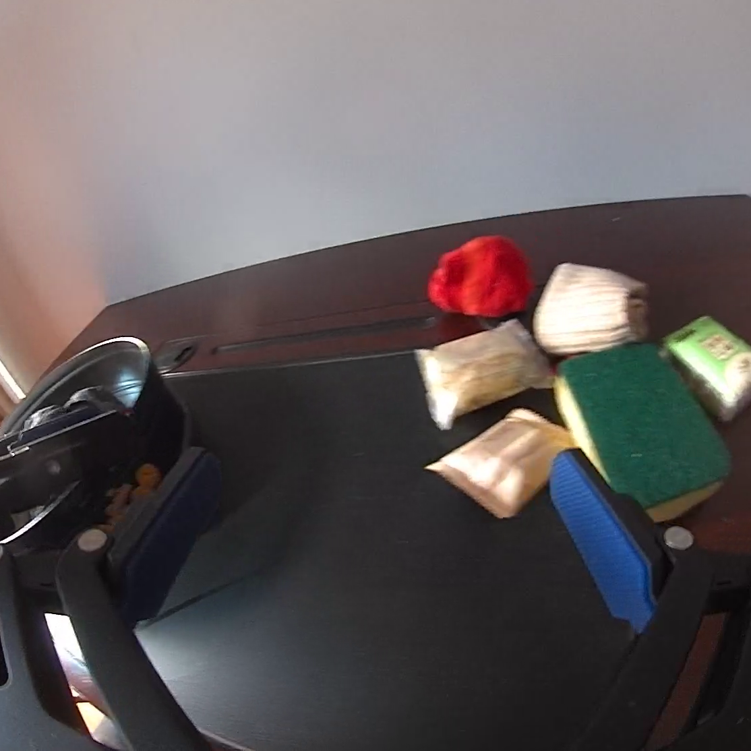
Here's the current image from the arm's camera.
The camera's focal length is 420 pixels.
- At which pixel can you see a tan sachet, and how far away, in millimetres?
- (x=502, y=461), 187 mm
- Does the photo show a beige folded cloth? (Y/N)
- Y
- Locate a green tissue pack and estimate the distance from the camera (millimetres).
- (x=718, y=363), 184 mm
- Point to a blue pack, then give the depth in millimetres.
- I can't answer that: there isn't a blue pack in the photo.
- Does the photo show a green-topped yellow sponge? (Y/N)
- Y
